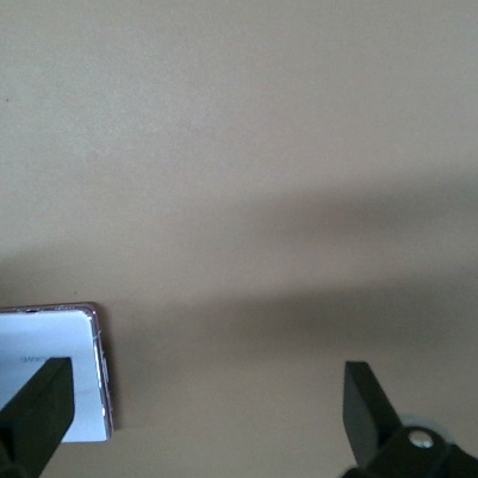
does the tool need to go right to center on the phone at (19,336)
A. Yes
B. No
B. No
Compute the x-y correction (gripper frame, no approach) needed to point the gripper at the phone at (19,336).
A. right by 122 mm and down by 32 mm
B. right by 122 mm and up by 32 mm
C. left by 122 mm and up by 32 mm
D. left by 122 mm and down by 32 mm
D. left by 122 mm and down by 32 mm
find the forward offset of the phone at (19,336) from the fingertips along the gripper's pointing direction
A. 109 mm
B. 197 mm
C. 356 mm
A. 109 mm
